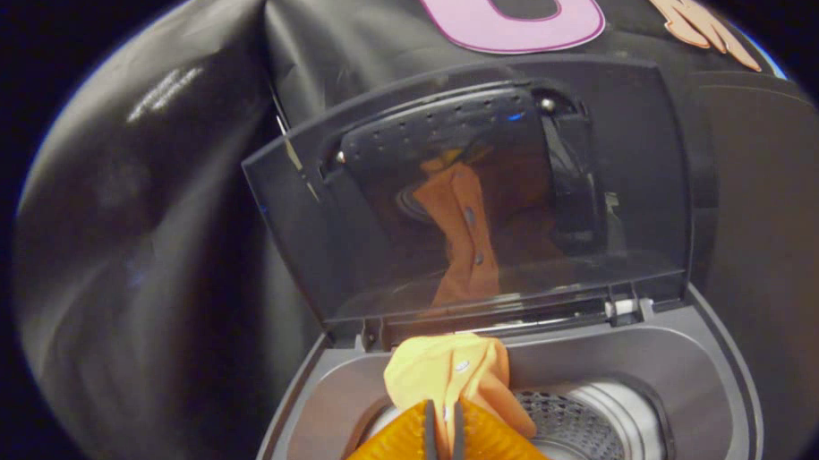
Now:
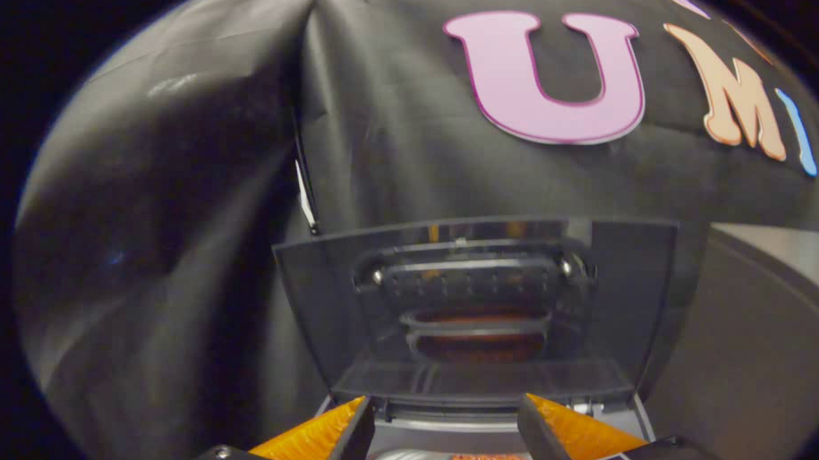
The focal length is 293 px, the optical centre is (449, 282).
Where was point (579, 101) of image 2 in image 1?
[540, 17]
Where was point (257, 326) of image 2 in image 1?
[248, 272]
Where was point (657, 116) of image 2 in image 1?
[620, 23]
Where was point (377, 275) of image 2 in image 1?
[340, 154]
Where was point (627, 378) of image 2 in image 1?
[673, 264]
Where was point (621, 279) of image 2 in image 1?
[621, 121]
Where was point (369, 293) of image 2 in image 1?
[337, 178]
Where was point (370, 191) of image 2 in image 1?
hidden
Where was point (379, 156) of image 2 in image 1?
[355, 93]
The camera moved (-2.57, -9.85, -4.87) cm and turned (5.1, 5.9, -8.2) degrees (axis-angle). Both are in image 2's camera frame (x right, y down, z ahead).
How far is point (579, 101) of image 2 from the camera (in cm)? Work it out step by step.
Same point in image 1: (540, 17)
Lens distortion: too large to triangulate
Depth by eye: about 32.8 cm
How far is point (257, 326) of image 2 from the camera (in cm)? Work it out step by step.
Same point in image 1: (248, 272)
Lens distortion: too large to triangulate
Depth by eye: about 34.7 cm
